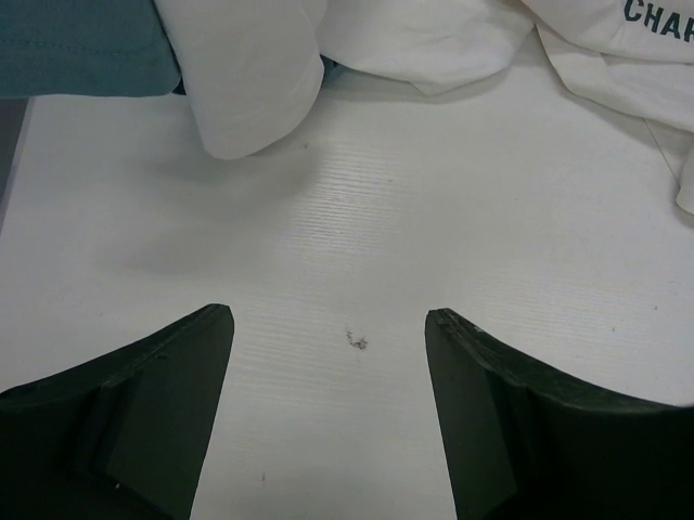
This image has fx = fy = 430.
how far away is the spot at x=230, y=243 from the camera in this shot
The spot at x=230, y=243 sits about 0.329 meters away.

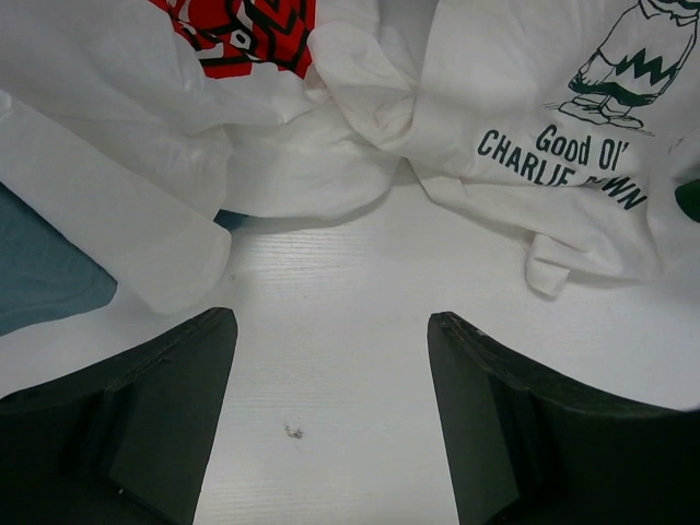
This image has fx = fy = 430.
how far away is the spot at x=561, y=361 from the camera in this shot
The spot at x=561, y=361 sits about 0.429 meters away.

